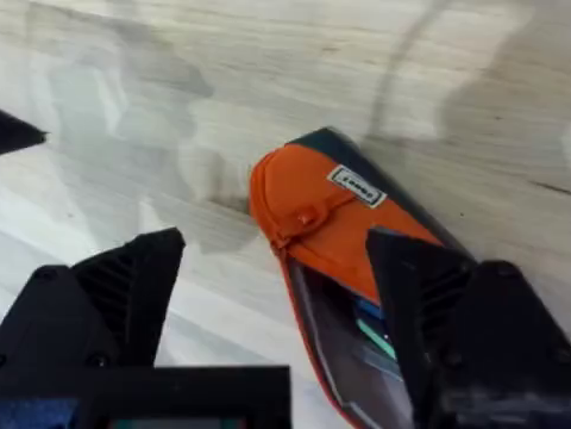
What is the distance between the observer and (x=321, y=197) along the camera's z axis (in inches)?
10.70

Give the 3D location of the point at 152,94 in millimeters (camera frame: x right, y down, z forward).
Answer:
(-118, -107, 383)

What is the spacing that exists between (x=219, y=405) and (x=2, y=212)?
537mm

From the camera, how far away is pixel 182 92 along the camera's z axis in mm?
369

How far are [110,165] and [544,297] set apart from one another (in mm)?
387

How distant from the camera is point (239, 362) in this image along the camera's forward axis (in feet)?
1.43

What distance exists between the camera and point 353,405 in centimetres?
28.2

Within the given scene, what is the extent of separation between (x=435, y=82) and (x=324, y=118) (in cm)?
8.1

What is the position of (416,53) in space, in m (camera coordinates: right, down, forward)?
(0.086, -0.106, 0.287)

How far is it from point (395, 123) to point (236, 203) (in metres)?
0.15

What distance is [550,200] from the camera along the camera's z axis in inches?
11.07

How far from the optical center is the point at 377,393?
300 millimetres

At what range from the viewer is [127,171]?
1.382 feet

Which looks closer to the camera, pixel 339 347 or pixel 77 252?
pixel 339 347

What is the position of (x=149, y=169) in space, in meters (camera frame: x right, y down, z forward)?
(-0.130, -0.043, 0.410)

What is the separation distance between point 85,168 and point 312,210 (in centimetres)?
29.5

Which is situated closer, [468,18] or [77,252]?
[468,18]

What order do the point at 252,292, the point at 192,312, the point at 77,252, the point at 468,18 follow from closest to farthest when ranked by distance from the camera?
the point at 468,18 → the point at 252,292 → the point at 192,312 → the point at 77,252

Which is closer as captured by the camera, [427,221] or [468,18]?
[468,18]

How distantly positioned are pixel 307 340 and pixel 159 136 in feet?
0.76

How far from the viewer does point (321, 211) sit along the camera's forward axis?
261mm

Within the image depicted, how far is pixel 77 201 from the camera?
1.523ft

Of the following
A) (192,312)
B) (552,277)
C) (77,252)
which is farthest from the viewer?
(77,252)
